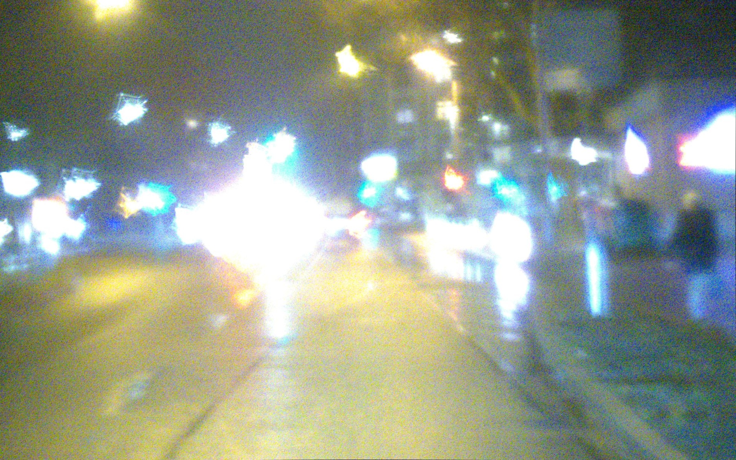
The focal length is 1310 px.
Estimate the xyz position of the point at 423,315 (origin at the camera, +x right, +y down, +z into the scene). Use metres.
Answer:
(0.78, 1.22, 17.86)

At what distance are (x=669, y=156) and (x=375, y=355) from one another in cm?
2254

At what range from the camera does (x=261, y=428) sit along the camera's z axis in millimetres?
8778

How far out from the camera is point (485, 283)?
37.4m

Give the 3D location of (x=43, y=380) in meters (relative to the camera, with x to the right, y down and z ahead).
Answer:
(-2.86, 1.37, 11.67)

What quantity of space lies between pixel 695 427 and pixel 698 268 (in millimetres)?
7944

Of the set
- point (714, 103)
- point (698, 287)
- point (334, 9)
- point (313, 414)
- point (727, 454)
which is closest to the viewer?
point (727, 454)

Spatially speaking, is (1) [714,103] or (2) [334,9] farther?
(2) [334,9]

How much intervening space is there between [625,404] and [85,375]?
509cm

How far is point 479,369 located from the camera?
39.7ft

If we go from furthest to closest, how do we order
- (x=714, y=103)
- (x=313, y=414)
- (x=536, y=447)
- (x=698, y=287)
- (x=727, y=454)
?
(x=714, y=103)
(x=698, y=287)
(x=313, y=414)
(x=536, y=447)
(x=727, y=454)

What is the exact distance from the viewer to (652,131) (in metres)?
37.1

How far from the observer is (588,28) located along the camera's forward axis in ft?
54.5

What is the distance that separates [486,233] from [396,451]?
31.4m

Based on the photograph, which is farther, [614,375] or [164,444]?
[614,375]

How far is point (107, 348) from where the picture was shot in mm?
14163

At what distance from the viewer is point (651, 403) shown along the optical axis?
9.42 meters

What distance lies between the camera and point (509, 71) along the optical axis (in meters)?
51.1

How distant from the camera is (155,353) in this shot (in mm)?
13434

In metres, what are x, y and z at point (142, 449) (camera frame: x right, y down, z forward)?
(-1.38, 1.38, 8.15)

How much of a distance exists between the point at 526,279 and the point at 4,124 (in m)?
41.9

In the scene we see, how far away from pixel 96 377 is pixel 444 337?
182 inches
